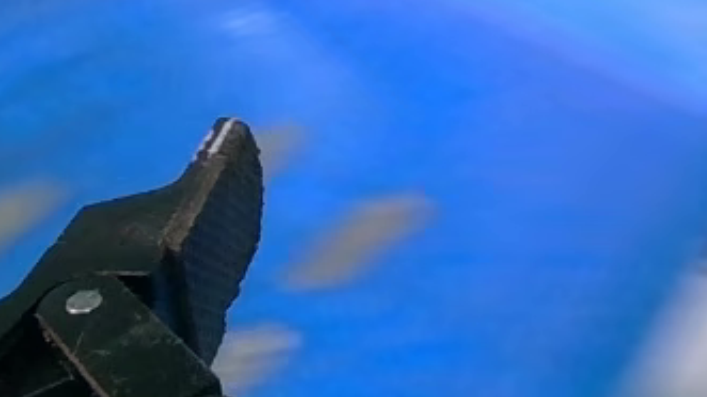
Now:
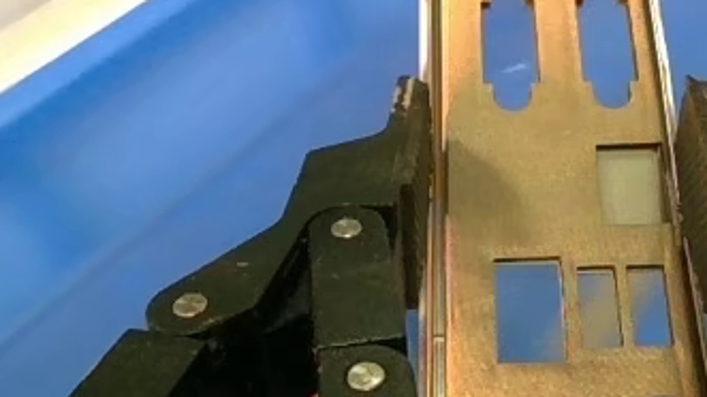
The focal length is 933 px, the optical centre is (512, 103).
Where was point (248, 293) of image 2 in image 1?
on the gripper
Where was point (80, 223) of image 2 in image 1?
out of view
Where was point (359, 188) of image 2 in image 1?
on the gripper
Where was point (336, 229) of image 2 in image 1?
on the gripper
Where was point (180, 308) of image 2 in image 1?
on the gripper
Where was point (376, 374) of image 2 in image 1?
on the gripper
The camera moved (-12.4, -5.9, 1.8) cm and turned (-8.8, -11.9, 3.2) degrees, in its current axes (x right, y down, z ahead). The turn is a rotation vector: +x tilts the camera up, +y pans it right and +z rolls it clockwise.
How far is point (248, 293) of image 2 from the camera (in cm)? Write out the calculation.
Same point in image 1: it moves with the camera, so can't triangulate
Depth ≈ 11.3 cm
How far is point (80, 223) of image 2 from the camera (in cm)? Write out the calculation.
Same point in image 1: out of view, so can't triangulate
Depth ≈ 30.0 cm
